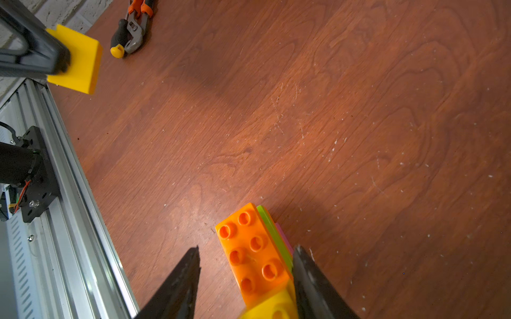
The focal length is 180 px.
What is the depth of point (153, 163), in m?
0.247
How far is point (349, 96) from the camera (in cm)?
18.6
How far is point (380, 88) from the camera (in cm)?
17.9
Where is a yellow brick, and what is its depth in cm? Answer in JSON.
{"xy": [74, 59], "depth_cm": 13.7}
